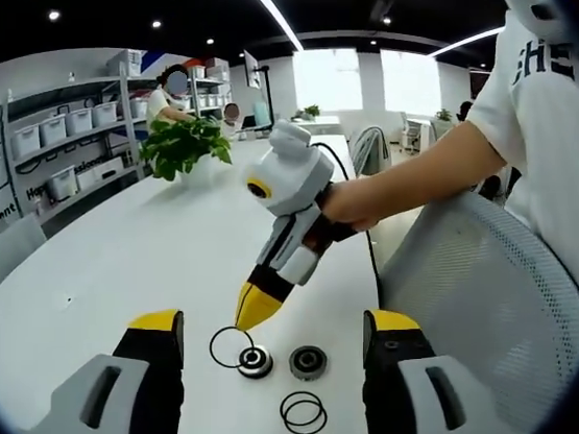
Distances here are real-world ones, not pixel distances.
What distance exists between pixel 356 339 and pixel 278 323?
10.7 centimetres

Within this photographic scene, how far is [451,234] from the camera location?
0.22 m

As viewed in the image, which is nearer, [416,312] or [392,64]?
[416,312]

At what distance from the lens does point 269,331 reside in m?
0.27

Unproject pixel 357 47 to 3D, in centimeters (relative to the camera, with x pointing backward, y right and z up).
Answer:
(-418.9, 175.9, 427.5)

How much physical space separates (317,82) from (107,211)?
18.099ft

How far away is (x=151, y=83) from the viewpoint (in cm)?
220.0

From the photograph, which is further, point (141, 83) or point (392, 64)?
point (392, 64)

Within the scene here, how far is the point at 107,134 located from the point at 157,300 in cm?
281.9

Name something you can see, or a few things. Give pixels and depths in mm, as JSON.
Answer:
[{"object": "small ridged metal wheel", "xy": [255, 362], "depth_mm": 206}]

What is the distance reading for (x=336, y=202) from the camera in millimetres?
206

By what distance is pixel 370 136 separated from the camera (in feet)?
2.93

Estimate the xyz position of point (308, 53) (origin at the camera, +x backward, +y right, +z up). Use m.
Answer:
(-4.498, 0.510, 4.149)

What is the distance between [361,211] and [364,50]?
6.07m

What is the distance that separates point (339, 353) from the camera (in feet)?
0.74

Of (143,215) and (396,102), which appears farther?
(396,102)

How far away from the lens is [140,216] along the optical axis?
24.95 inches

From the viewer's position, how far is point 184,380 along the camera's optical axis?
19.1 centimetres
